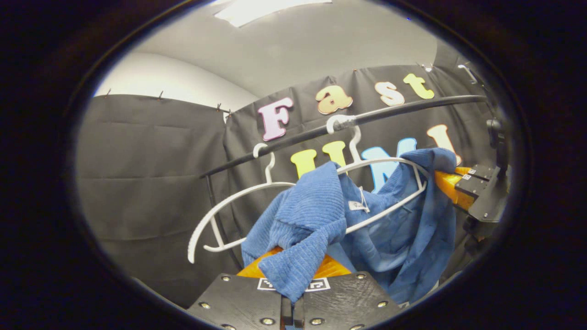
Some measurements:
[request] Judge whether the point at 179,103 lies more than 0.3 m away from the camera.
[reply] yes
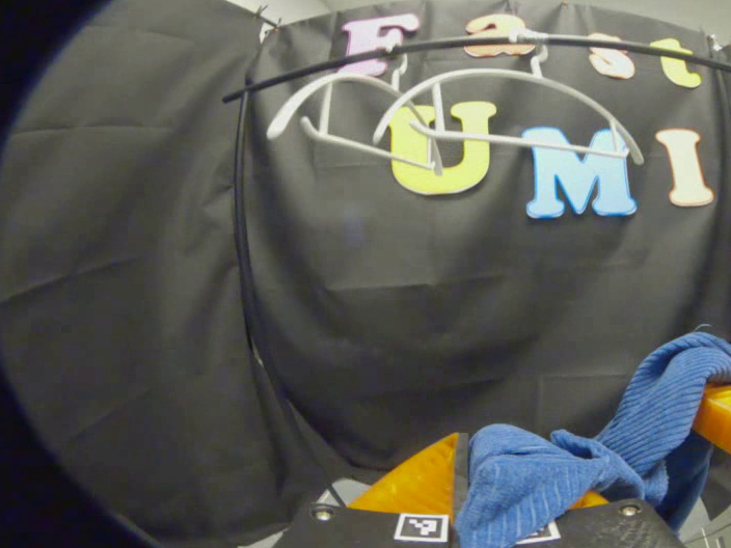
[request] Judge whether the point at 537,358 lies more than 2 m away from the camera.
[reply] no
